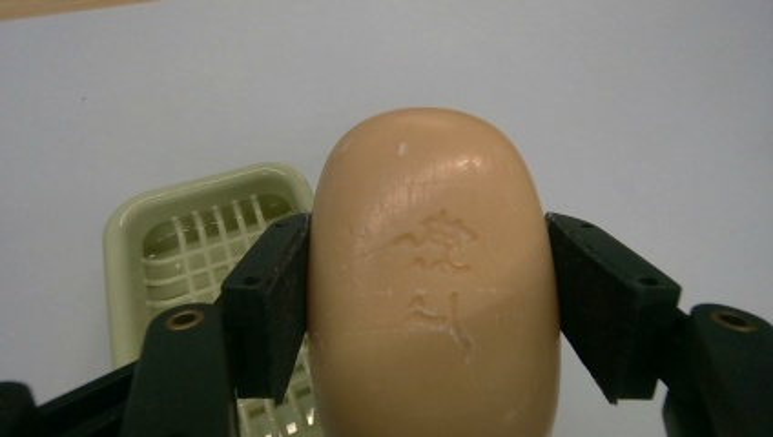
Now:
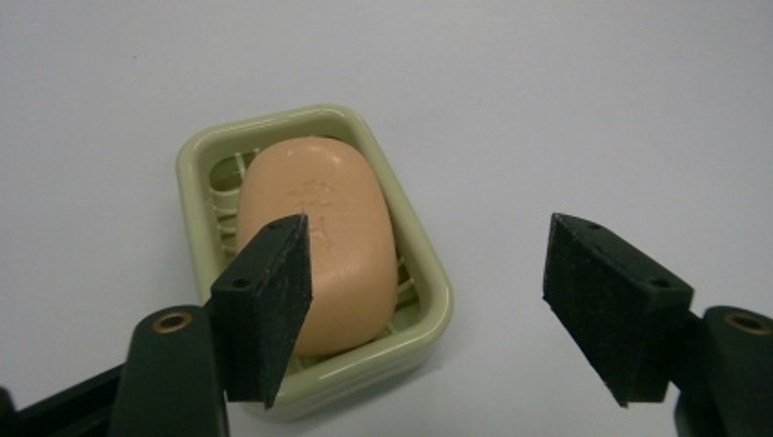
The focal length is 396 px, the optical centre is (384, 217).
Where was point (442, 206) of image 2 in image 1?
hidden
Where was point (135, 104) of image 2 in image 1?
[82, 152]
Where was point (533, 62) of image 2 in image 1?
[496, 102]
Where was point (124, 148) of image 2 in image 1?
[66, 201]
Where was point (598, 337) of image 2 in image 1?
on the gripper
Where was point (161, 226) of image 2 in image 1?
[97, 288]
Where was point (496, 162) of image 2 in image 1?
hidden
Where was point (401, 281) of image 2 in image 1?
hidden
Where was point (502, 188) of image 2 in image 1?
hidden
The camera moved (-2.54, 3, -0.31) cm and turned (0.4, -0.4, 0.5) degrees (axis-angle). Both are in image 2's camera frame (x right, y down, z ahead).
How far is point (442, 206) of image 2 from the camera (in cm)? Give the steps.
Match in image 1: hidden, so can't triangulate
Depth ≈ 20.0 cm
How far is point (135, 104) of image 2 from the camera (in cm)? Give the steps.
Match in image 1: (82, 152)
Lens distortion: small
Corrected for the turn = (82, 152) rotated by (-0.4, 0.4, -0.5) degrees = (86, 158)
Disparity in y = 158 - 104 = 54 px
Pixels from centre = 158 - 217 = -59 px
Depth = (focal length × move down - pixels from centre × move ahead) / disparity = (396 × 3 - (-59) × (-0.31)) / 54 = (1188 - 18.29) / 54 = 1169.71 / 54 = 21.7 cm
